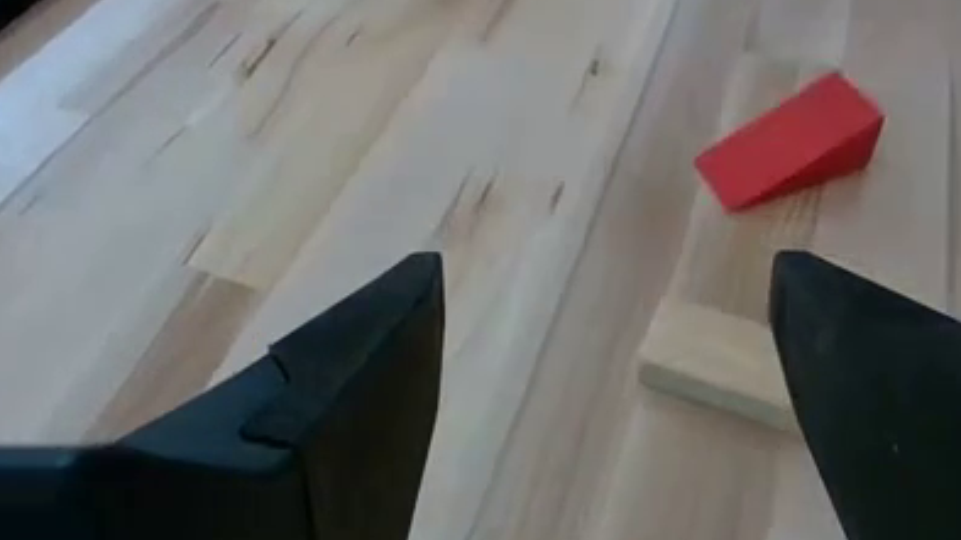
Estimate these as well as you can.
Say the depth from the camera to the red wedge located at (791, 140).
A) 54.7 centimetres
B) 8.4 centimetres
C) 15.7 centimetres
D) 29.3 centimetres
D
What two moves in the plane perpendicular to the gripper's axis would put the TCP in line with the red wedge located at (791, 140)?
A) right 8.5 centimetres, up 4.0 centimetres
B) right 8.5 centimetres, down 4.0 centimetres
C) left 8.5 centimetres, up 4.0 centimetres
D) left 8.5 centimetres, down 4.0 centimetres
B
